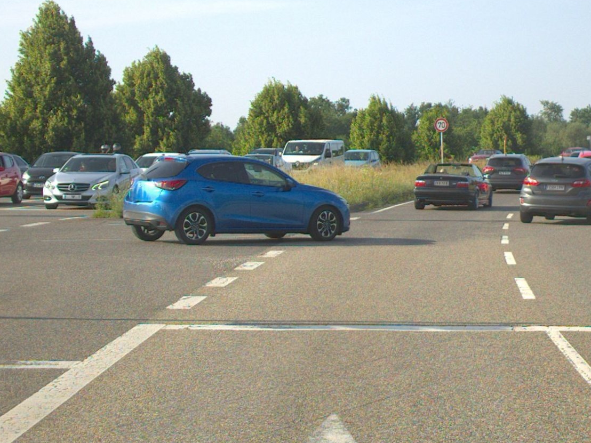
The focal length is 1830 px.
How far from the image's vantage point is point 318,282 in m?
21.5

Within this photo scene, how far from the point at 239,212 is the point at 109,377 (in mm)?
17693

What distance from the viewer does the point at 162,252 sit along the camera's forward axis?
27.1 m

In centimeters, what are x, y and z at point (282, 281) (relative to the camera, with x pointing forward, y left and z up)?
(2151, 15, -70)

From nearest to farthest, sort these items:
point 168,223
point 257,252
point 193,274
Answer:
1. point 193,274
2. point 257,252
3. point 168,223

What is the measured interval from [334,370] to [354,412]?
6.93 ft

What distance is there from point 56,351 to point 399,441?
4961 mm

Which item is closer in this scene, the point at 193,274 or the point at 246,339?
the point at 246,339

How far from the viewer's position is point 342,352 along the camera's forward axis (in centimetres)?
1413

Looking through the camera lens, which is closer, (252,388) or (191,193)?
(252,388)

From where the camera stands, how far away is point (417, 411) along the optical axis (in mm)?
10898

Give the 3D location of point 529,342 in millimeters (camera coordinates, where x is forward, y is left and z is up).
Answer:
(14774, -1899, -975)

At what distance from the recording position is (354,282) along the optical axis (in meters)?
21.6

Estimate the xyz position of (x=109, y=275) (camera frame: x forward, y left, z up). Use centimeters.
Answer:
(2228, 226, -65)

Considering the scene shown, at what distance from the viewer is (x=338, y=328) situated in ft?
52.5

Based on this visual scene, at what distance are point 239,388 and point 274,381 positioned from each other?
1.51 feet

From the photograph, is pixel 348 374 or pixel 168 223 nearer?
pixel 348 374

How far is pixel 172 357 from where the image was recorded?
13.8m

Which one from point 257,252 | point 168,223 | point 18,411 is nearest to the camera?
point 18,411

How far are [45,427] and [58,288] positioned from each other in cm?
1011

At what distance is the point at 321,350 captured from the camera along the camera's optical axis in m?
14.3

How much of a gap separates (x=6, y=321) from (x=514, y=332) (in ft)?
14.9

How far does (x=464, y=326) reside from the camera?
16296mm
